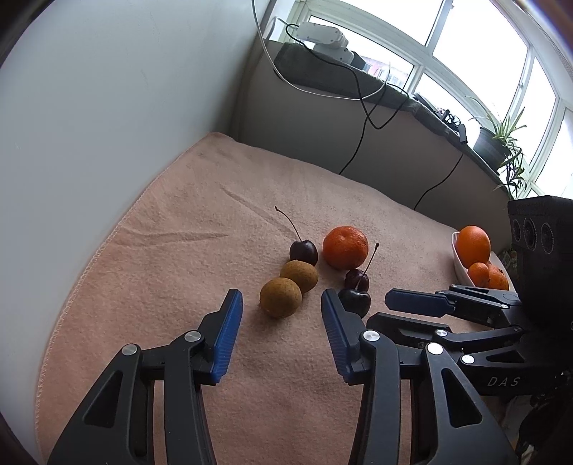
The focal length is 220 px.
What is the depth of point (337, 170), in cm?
46.7
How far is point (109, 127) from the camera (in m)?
0.090
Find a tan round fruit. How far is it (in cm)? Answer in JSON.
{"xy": [303, 273], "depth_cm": 15.2}
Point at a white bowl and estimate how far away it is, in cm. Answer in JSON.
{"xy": [460, 270], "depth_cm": 23.2}
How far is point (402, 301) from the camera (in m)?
0.147
